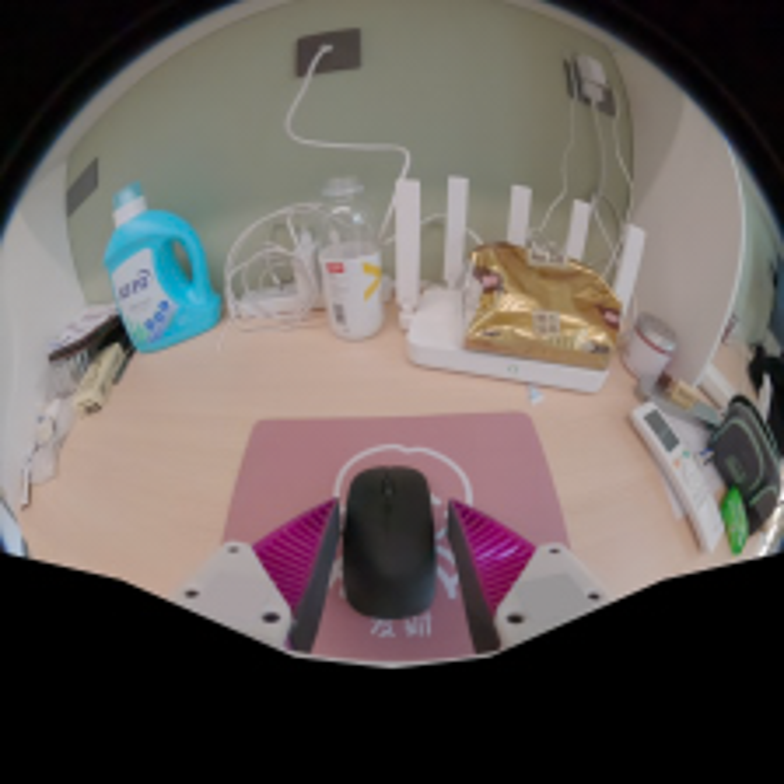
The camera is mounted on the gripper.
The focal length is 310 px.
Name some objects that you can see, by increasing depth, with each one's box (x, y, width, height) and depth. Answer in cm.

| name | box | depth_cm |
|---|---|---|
| black computer mouse | [343, 466, 95, 154] | 14.1 |
| pink mouse pad | [224, 413, 343, 249] | 23.5 |
| gold foil snack bag | [466, 242, 154, 129] | 25.0 |
| clear plastic bottle | [318, 178, 67, 162] | 28.1 |
| white wifi router | [396, 178, 248, 214] | 33.0 |
| white cable | [224, 203, 98, 129] | 40.1 |

